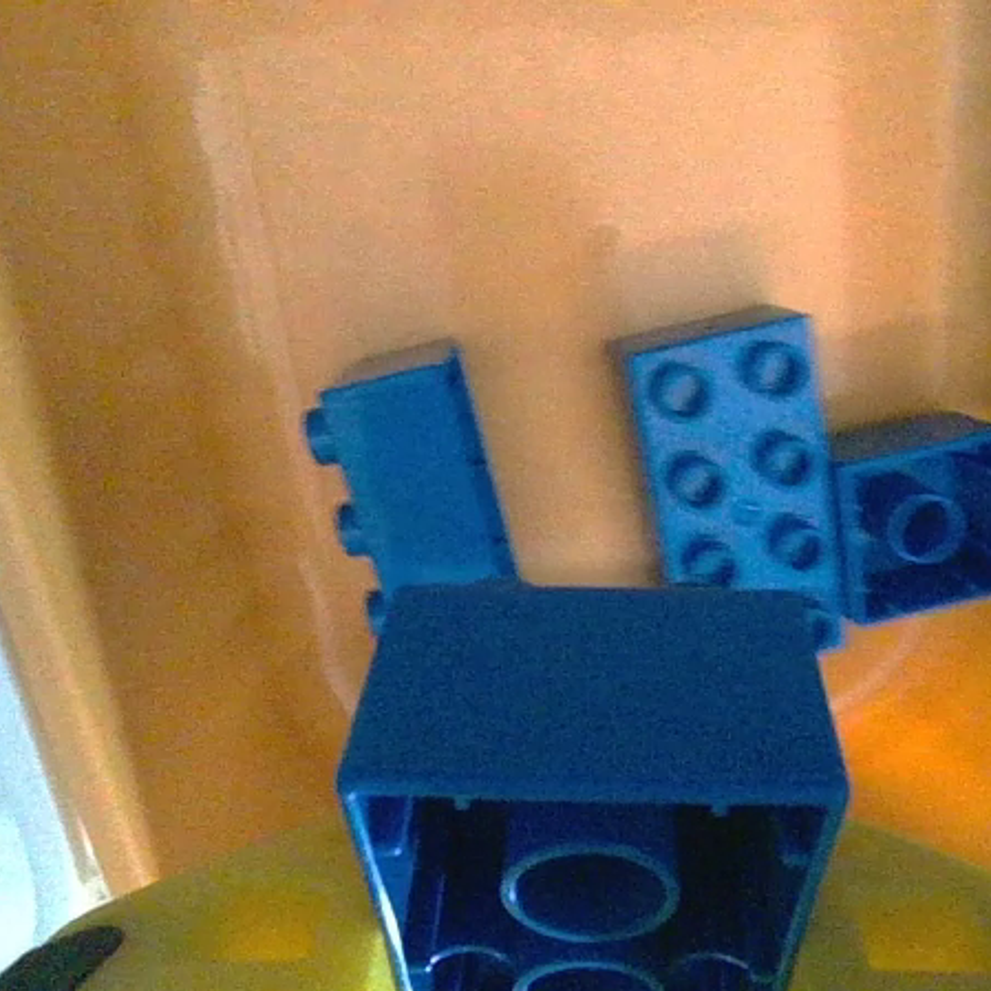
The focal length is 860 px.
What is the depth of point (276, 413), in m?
0.156
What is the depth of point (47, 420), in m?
0.099
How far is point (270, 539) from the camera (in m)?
0.160
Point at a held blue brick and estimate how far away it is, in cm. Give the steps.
Pixel: (592, 753)
Endpoints: (349, 818), (842, 818)
Apparent size = 842 − 349 = 493 px
Actual size ≈ 3.2 cm
Distance from the camera = focal length × actual size / apparent size = 860 × 3.2 / 493 = 5.6 cm
